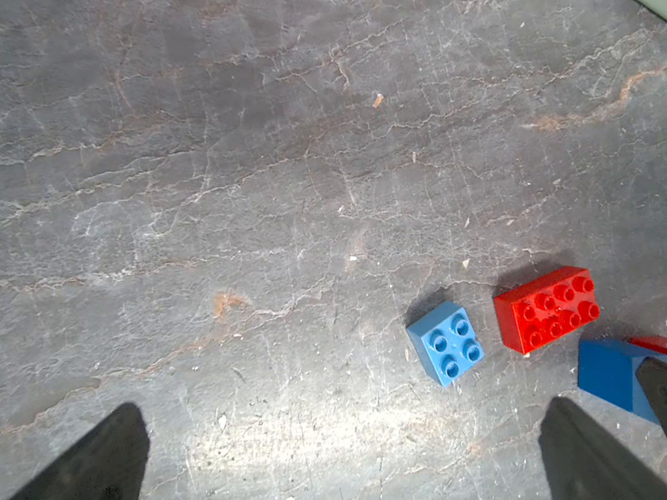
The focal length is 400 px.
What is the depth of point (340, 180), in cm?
22.9
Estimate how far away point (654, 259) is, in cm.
30.2
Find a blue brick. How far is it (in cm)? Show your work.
Position in the image: (448, 349)
Opposite edges: (420, 360), (472, 326)
Size in the image = sqrt((472 - 420)**2 + (360 - 326)**2) = 62 px
Actual size ~ 3.6 cm
Depth = focal length * actual size / size in the image = 400 * 3.6 / 62 = 23.2 cm
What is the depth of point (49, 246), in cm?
18.7
